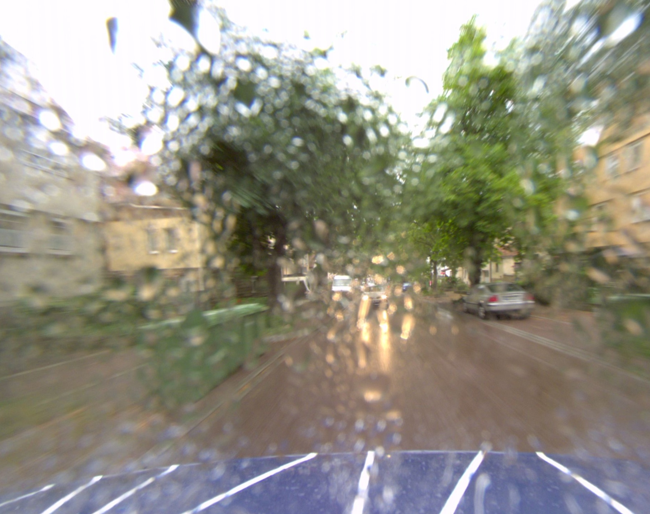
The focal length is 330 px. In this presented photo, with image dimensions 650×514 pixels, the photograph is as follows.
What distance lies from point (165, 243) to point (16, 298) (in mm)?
8990

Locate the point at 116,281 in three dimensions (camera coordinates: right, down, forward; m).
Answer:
(-11.18, 1.49, 19.97)

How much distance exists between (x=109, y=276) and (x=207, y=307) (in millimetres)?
5614

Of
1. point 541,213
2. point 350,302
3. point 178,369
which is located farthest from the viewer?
point 350,302

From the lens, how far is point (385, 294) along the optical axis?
21614 millimetres

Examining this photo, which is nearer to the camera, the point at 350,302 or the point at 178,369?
the point at 178,369

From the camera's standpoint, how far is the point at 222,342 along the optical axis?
5405 millimetres

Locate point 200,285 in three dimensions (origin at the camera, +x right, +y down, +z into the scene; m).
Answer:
(-6.47, 1.62, 18.90)

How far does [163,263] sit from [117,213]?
3.76 m

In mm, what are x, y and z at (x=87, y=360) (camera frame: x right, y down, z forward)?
(-5436, 2463, 8432)

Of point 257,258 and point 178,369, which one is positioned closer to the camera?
point 178,369

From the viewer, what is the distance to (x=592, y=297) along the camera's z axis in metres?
11.4

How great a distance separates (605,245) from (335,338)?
15.2 m

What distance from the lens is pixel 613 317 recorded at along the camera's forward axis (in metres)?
5.17

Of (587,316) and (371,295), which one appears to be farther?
(371,295)

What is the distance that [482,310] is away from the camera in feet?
38.3

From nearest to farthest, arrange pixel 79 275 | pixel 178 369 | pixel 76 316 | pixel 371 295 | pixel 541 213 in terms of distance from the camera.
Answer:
pixel 178 369 → pixel 76 316 → pixel 541 213 → pixel 79 275 → pixel 371 295

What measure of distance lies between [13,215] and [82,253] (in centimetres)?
246

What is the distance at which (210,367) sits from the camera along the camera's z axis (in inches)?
192

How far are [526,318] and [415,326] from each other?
14.2 ft

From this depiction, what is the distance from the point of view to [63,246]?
12990mm

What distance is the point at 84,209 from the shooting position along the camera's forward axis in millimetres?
13676

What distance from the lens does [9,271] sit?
36.0 feet
